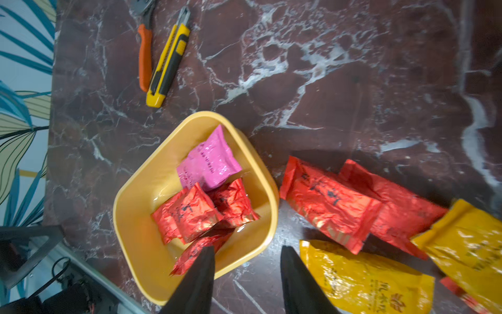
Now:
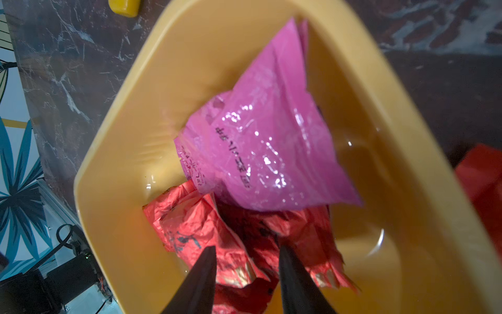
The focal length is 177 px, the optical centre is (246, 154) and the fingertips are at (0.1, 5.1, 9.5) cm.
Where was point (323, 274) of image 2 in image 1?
[247, 215]
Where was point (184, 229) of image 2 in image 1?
[185, 201]
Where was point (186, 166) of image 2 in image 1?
[184, 179]
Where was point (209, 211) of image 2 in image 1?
[197, 190]
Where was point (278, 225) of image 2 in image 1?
[227, 194]
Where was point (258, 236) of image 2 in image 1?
[219, 203]
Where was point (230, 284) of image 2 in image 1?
[206, 227]
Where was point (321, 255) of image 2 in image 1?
[245, 206]
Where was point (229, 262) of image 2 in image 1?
[206, 216]
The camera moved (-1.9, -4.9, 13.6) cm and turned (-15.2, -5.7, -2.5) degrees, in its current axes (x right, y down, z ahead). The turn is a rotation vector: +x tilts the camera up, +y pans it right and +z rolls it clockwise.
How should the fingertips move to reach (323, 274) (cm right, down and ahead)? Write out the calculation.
Same point in image 1: (247, 215)
Lens distortion: small
Without the rotation = (247, 215) rotated by (15.2, 5.7, 2.5) degrees = (263, 166)
Shift in y = 166 - 274 = -108 px
Pixels from centre = 166 - 154 = 12 px
Depth = (focal length * move down - pixels from centre * move ahead) / shift = (177 * (-4.9) - 12 * 13.6) / (-108) = (-867.3 - 163.2) / (-108) = -1030.5 / (-108) = 9.5 cm
Right of the camera: about 4.2 cm
Down from the camera: about 6.1 cm
From the fingertips = (right, down, depth) - fingertips = (4.2, 6.1, 9.5) - (0.1, 5.1, 9.5) = (4.1, 1.0, 0.0) cm
Between the fingers? maybe
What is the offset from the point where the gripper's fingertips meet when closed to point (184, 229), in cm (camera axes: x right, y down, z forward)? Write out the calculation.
Same point in image 1: (185, 201)
Lens distortion: small
Without the rotation = (185, 201) rotated by (15.2, 5.7, 2.5) degrees = (205, 150)
Shift in y = 150 - 229 = -79 px
Pixels from centre = 150 - 154 = -4 px
Depth = (focal length * move down - pixels from centre * move ahead) / shift = (177 * (-4.9) - (-4) * 13.6) / (-79) = (-867.3 - (-54.4)) / (-79) = -812.9 / (-79) = 10.3 cm
Right of the camera: about -3.6 cm
Down from the camera: about 4.1 cm
From the fingertips = (right, down, depth) - fingertips = (-3.6, 4.1, 10.3) - (0.1, 5.1, 9.5) = (-3.7, -1.0, 0.8) cm
Between the fingers? maybe
